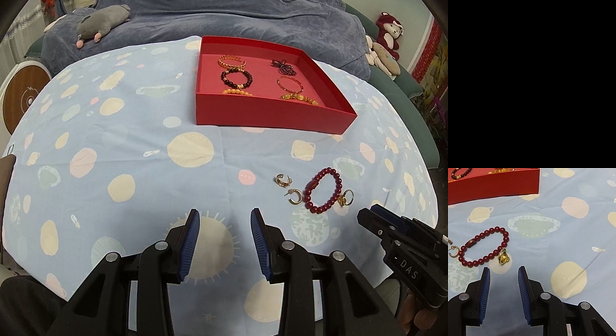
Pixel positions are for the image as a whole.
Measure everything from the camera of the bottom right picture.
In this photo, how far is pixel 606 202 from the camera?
0.682ft

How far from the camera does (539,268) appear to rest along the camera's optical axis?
160 mm

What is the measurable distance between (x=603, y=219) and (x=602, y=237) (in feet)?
0.122

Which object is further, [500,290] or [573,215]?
[573,215]

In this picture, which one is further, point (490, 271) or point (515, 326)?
point (490, 271)

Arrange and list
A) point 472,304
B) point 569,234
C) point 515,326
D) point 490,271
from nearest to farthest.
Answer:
point 472,304 < point 515,326 < point 490,271 < point 569,234

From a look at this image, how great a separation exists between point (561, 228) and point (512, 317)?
13.1 cm

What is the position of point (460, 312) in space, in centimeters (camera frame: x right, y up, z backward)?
(-3.8, -3.5, -6.2)

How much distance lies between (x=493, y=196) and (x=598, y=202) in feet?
0.620

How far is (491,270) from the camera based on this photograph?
157 mm

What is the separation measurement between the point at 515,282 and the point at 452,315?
9.7 cm

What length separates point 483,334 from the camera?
0.124 metres

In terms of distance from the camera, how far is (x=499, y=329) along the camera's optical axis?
0.421 feet

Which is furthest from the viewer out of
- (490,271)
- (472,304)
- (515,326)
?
(490,271)

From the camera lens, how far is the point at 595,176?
0.240 meters

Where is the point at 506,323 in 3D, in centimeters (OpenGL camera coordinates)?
(-2.4, -8.0, -13.2)

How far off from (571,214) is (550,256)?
0.077m

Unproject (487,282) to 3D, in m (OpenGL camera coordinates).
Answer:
(-0.035, -0.025, -0.101)

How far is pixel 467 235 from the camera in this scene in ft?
0.581

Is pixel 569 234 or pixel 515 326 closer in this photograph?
pixel 515 326

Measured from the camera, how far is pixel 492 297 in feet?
0.470

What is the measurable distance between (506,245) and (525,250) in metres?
0.025

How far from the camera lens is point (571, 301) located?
0.467 feet
